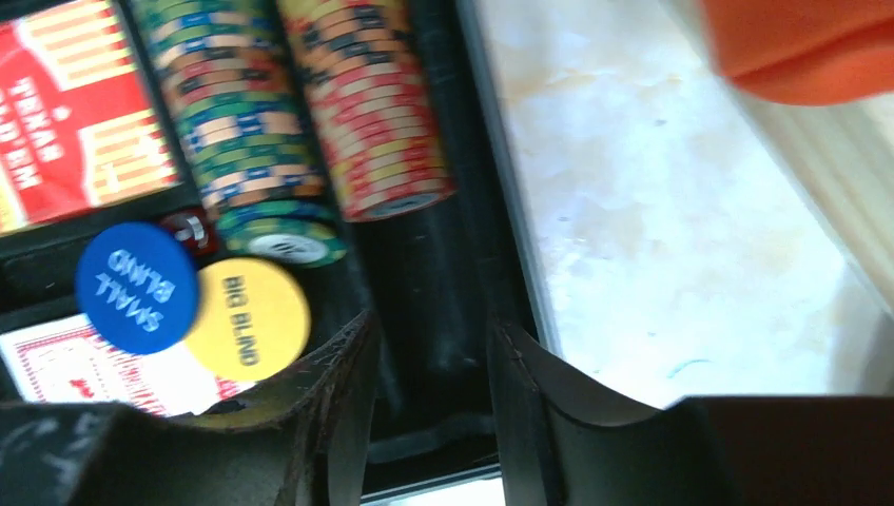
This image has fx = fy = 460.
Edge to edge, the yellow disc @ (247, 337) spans 40 millimetres.
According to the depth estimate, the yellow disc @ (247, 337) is 170 millimetres from the camera.
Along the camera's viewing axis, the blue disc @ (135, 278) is 163 millimetres out.
